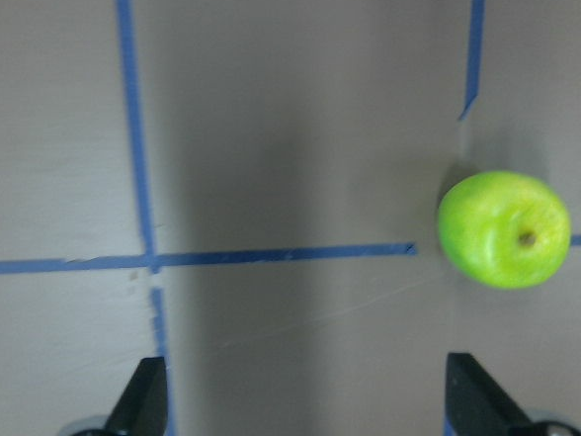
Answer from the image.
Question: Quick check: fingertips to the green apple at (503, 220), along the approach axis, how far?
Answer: ~14.7 cm

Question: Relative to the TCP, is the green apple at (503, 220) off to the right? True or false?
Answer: true

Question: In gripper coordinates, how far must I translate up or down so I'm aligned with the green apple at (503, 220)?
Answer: 2.8 cm up

